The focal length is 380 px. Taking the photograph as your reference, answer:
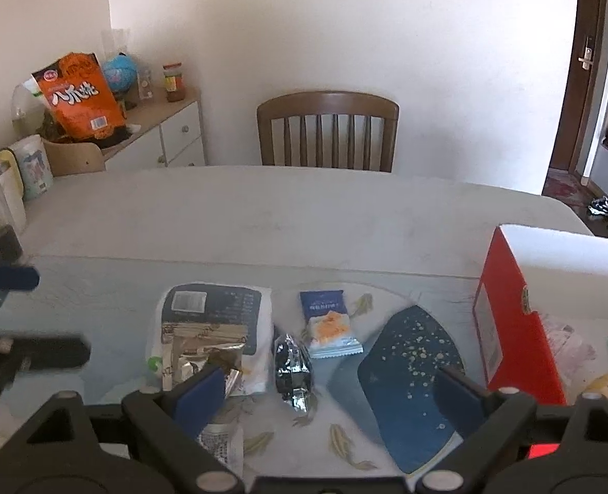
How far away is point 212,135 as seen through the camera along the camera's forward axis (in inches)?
53.14

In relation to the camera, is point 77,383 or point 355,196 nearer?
point 77,383

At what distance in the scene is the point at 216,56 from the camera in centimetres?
118.1

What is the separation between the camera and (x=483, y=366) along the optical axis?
0.33m

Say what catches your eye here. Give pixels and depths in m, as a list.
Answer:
- red box (510, 326): 0.273 m
- gold foil packet (196, 352): 0.283 m
- dark label (211, 308): 0.329 m
- blue-and-orange packet (330, 324): 0.362 m
- small black foil wrapper (294, 368): 0.293 m

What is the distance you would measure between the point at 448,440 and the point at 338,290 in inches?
7.66

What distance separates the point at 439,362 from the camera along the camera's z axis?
33.4cm

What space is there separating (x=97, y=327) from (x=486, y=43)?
127.2cm

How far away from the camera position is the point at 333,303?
15.27 inches

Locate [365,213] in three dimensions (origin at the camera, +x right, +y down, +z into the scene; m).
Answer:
(0.091, -0.051, 0.566)

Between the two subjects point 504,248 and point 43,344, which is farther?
point 504,248

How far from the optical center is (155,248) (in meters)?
0.51

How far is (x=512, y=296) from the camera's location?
27.8 cm

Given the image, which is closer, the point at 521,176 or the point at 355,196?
the point at 355,196

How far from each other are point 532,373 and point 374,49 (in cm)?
114.2

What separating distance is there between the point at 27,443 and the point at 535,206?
717mm

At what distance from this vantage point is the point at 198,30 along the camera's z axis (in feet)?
3.71

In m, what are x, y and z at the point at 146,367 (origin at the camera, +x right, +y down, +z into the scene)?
(-0.155, 0.113, 0.339)
